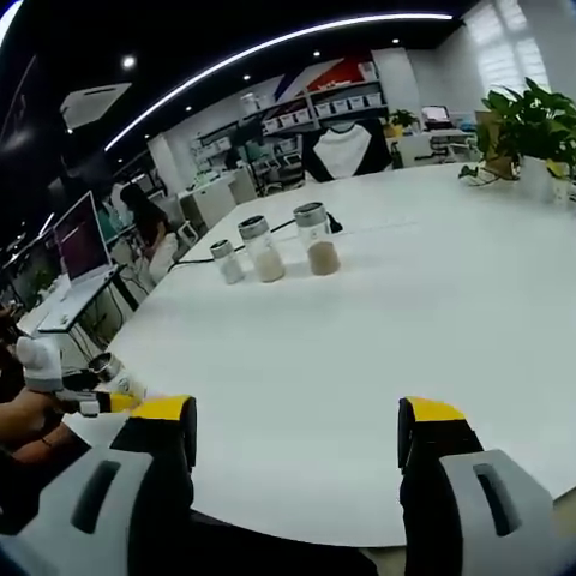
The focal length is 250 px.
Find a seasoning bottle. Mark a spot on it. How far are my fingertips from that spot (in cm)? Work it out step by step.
Where the fingertips would meet: pixel (318, 390), depth ≈ 12.8 cm
Seasoning bottle: pixel (256, 233), depth ≈ 43.9 cm
Ahead = object depth − fingertip depth = 43.9 − 12.8 = 31.1 cm
Right of the fingertips ≈ -8.4 cm
Down from the fingertips ≈ -15.1 cm
Total distance = √(ahead² + right² + down²) = √(31.1² + (-8.4)² + (-15.1)²) = 35.6 cm
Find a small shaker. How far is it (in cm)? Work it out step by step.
Position in the image: (223, 255)
Edges: (218, 241), (237, 281)
Size in the image = √((237 − 218)² + (281 − 241)²) = 44 px
True size ≈ 9.5 cm
Distance = focal length × true size ÷ size in the image = 250 × 9.5 ÷ 44 = 54.0 cm
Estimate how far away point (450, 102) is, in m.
3.085
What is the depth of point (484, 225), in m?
0.428
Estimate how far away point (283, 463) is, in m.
0.202
